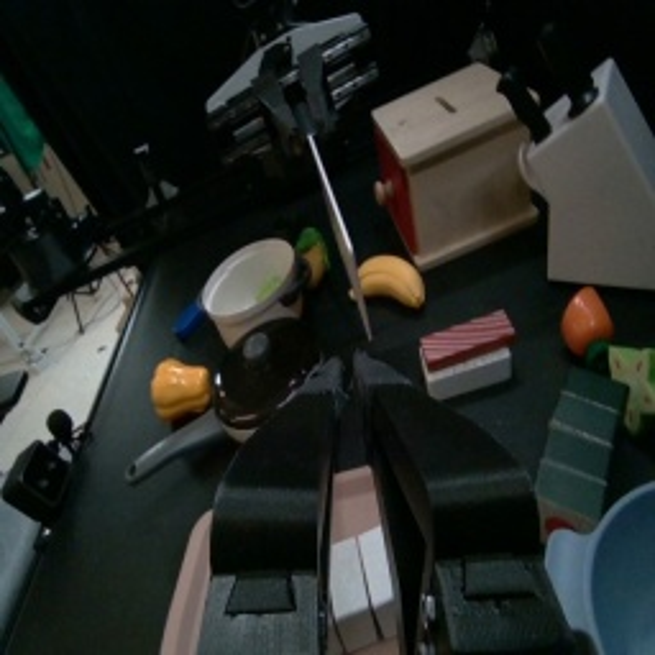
Question: Tell me if the point at <113, 328> is beyond 300 cm from the camera.
Answer: no

Question: Tell me if the point at <180, 364> is beyond 30 cm from the camera.
Answer: yes

Question: Tell me if the point at <607, 80> is beyond 61 cm from the camera.
Answer: no

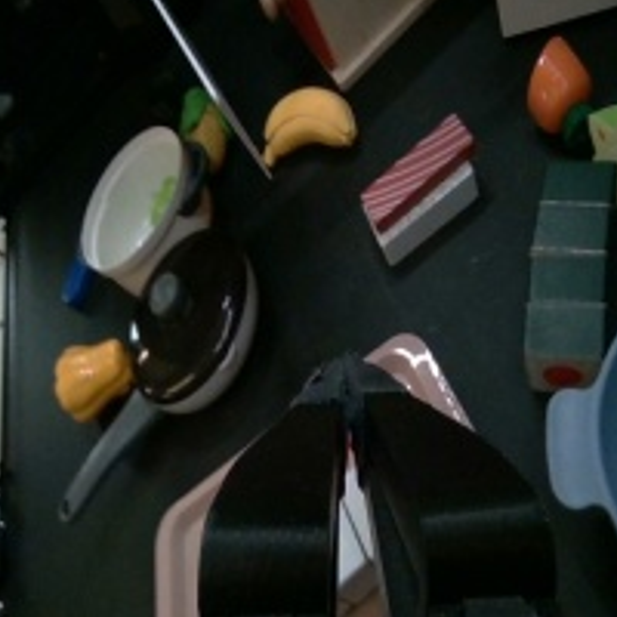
Question: Tell me if the point at <236, 371> is beyond 18 cm from the camera.
Answer: yes

Question: Tell me if the point at <1, 189> is beyond 110 cm from the camera.
Answer: no

Question: Tell me if the point at <470, 124> is beyond 50 cm from the camera.
Answer: no

